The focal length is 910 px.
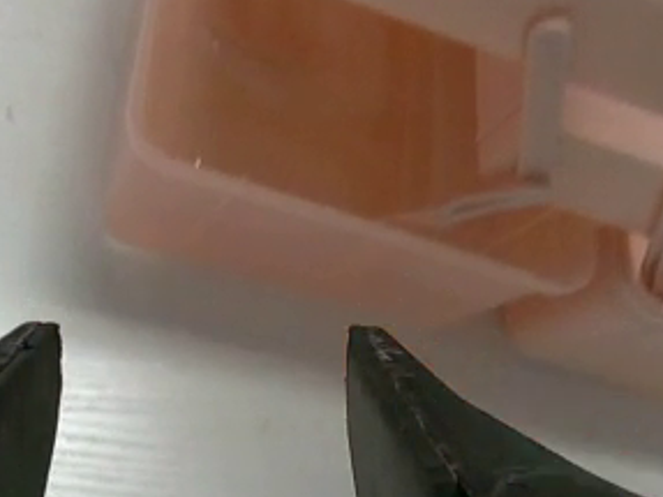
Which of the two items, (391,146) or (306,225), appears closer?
(306,225)

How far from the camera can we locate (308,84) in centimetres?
51.6

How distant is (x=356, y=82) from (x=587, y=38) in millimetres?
254

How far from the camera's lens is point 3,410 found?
0.362 feet

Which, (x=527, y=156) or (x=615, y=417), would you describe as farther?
(x=615, y=417)

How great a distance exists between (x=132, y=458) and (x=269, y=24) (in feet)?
0.86

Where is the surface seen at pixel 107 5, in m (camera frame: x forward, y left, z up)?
(0.473, 0.120, 0.130)

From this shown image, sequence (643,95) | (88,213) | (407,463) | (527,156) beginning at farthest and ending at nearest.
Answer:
(88,213) > (527,156) > (643,95) > (407,463)

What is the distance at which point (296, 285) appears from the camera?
0.44m

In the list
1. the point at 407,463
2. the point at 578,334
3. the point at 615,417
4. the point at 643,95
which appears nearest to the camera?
the point at 407,463

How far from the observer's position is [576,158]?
355 mm

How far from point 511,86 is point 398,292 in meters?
0.12

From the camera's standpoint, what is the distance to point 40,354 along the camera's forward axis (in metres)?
0.13

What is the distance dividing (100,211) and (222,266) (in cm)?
6.4

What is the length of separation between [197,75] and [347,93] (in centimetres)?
9.3

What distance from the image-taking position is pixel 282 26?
0.53 m

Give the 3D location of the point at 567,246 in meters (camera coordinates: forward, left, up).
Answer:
(0.421, -0.105, 0.001)

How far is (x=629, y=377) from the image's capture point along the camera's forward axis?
0.51 meters

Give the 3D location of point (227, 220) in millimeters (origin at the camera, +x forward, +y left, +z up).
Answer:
(371, 43, 11)

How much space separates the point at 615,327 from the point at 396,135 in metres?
0.17

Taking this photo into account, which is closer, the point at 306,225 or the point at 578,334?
the point at 306,225

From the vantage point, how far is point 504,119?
0.35 meters

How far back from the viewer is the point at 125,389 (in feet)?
1.30
